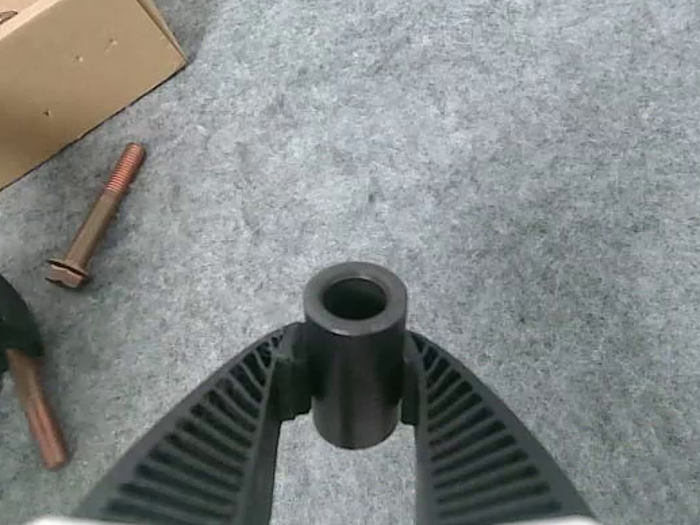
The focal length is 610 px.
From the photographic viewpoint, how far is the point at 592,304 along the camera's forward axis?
22.9cm

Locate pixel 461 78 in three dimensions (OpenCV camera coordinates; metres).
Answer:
(0.051, -0.085, 0.275)

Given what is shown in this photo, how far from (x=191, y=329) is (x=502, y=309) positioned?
131mm

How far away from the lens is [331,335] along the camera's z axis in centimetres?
11.0

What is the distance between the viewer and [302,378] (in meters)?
0.122

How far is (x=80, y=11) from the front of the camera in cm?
26.0

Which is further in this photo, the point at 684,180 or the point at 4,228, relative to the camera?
the point at 4,228

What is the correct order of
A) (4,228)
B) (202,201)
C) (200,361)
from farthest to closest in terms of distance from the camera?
(4,228)
(202,201)
(200,361)

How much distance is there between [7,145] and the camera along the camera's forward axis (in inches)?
11.71

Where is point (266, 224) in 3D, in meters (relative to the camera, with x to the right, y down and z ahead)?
(-0.037, -0.017, 0.275)

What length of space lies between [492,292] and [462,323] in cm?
1.7

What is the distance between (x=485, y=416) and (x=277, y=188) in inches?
7.66

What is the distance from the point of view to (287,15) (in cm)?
31.3

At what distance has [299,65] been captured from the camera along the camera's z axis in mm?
300

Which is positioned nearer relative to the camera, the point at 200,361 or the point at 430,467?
the point at 430,467

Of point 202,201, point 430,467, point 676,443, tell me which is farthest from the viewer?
point 202,201

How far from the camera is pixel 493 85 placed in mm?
270

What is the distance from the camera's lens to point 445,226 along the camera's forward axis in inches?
9.98

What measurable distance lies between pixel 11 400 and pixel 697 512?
0.274m

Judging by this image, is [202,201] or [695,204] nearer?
[695,204]

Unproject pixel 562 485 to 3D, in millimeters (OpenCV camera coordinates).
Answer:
(30, 32, 86)

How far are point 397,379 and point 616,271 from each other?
14.4 centimetres

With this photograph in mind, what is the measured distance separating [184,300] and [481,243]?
0.430 feet
